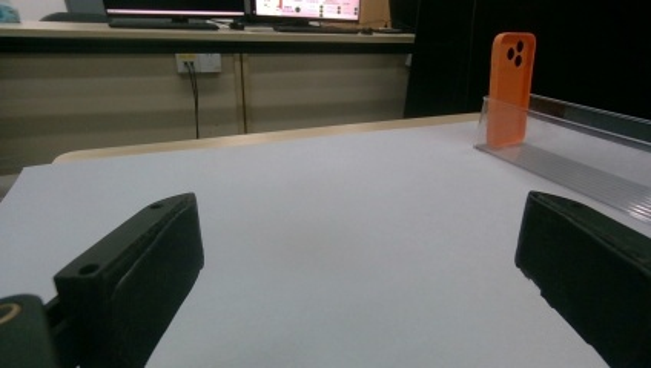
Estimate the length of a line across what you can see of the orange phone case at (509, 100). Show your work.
Physical size ≈ 15.4 cm
Edges: (507, 144), (514, 32)
Apparent size = √((514 - 507)² + (144 - 32)²) = 112 px
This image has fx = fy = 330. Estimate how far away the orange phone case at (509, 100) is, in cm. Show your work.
Distance from the camera = focal length · physical size / apparent size = 330 · 15.4 / 112 = 45.4 cm
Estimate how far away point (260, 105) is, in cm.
157.0
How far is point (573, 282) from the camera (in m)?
0.07
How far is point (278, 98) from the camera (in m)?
1.60
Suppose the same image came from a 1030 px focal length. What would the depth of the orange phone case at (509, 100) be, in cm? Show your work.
Distance from the camera = focal length · physical size / apparent size = 1030 · 15.4 / 112 = 141.6 cm
